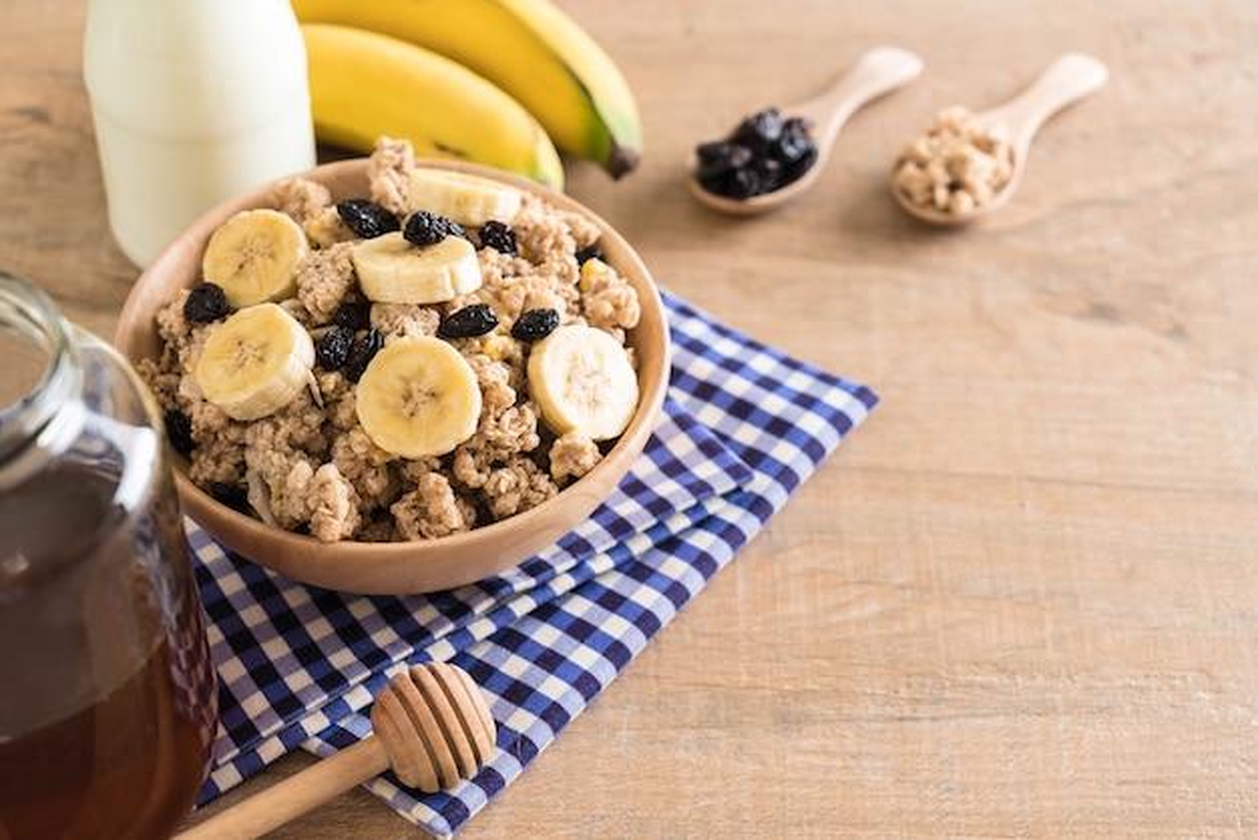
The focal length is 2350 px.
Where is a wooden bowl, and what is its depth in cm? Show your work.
Pixel: (421, 553)
Edges: (115, 344), (630, 465)
Apparent span = sqrt((630 - 115)^2 + (465 - 344)^2) = 529 px
Actual span: about 14.2 cm
Distance = focal length * actual span / apparent span = 2350 * 14.2 / 529 = 63.1 cm
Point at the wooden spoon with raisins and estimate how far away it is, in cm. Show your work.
Pixel: (790, 139)
Edges: (702, 201), (915, 55)
Apparent span = sqrt((915 - 702)^2 + (201 - 55)^2) = 258 px
Actual span: about 8.9 cm
Distance = focal length * actual span / apparent span = 2350 * 8.9 / 258 = 81.1 cm
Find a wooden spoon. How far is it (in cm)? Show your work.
Pixel: (824, 123)
Edges: (720, 212), (907, 51)
Apparent span = sqrt((907 - 720)^2 + (212 - 51)^2) = 247 px
Actual span: about 8.9 cm
Distance = focal length * actual span / apparent span = 2350 * 8.9 / 247 = 84.7 cm
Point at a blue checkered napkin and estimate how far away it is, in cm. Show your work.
Pixel: (545, 597)
Edges: (201, 796), (871, 392)
Apparent span = sqrt((871 - 201)^2 + (796 - 392)^2) = 782 px
Actual span: about 22.2 cm
Distance = focal length * actual span / apparent span = 2350 * 22.2 / 782 = 66.7 cm
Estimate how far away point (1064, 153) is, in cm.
83.6
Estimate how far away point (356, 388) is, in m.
0.633
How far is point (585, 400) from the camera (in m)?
0.646
